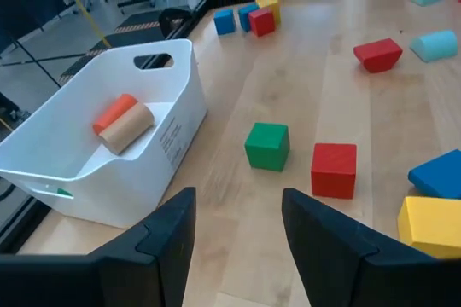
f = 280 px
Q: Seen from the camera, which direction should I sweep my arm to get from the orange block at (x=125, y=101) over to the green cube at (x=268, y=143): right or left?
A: right
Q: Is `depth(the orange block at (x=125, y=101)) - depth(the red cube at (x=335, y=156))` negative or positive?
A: positive
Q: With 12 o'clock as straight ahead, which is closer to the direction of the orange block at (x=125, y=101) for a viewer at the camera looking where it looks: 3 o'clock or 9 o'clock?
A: 9 o'clock
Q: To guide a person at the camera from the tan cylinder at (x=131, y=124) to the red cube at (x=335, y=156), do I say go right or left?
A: right
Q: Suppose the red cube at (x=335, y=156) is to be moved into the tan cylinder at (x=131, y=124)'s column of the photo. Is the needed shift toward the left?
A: yes
